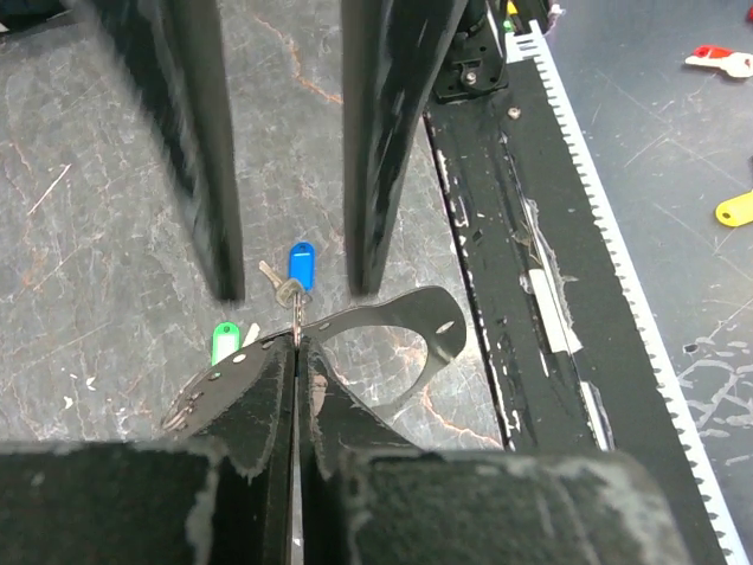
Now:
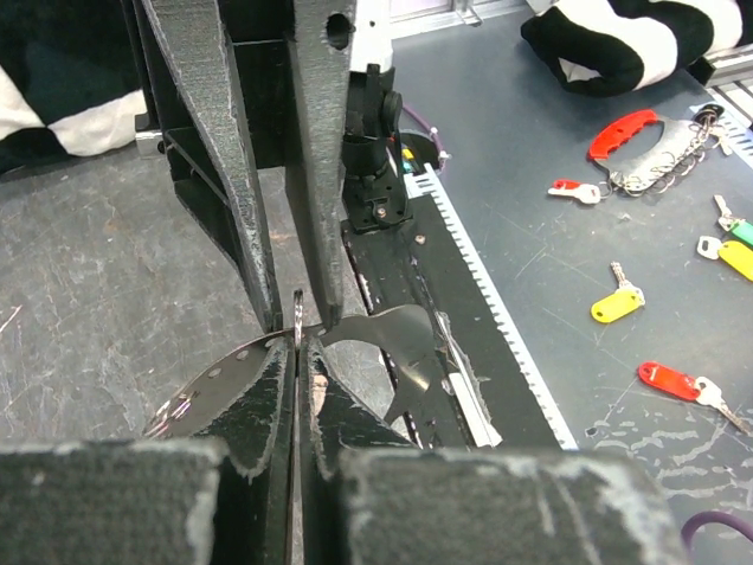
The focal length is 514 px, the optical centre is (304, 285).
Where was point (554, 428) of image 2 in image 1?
[646, 340]
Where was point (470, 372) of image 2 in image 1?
[555, 270]
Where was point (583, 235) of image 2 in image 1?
[722, 117]
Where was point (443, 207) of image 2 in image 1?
[546, 76]
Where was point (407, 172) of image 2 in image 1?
[508, 31]
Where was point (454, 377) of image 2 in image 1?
[534, 273]
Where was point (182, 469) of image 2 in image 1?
on the gripper
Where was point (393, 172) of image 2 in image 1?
[491, 30]
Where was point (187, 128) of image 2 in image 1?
moved
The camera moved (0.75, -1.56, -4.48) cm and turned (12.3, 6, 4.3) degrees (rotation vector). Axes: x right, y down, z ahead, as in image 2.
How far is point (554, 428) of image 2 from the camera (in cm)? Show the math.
Same point in image 1: (646, 340)
Lens distortion: small
Without the rotation = (646, 340) rotated by (-12.3, -6, -4.3) degrees = (592, 425)
Shift in x = 592 - 554 = 38 px
Pixels from centre = 592 - 304 = 288 px
Depth = (focal length * move right - pixels from centre * move ahead) / shift = (514 * 0.75 - 288 * (-4.48)) / 38 = (385.5 - (-1290.24)) / 38 = 1675.74 / 38 = 44.1 cm
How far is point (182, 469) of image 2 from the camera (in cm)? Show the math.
Same point in image 1: it moves with the camera, so can't triangulate
Depth: about 3.4 cm
